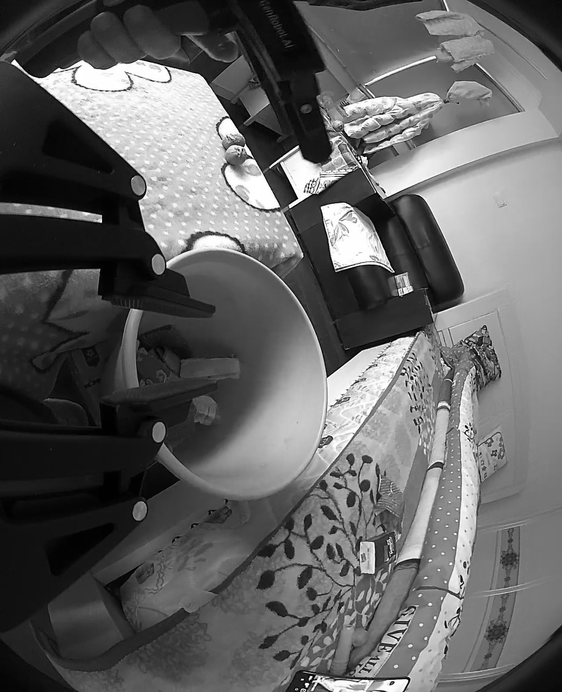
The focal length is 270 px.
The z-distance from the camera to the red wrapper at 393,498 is 343 mm.
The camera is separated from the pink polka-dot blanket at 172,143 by 261 mm.
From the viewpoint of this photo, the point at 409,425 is 578 mm away.
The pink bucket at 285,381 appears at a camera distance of 324 mm.
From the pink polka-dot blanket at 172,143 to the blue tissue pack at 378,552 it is 629 mm.
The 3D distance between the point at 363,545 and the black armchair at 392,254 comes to 1634 mm.
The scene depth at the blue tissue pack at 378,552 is 270 mm.
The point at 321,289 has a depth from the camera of 1450 mm.
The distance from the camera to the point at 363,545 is 284 mm.
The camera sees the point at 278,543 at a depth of 240 mm.
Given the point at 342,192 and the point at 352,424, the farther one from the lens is the point at 342,192.
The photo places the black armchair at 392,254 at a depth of 1518 mm.
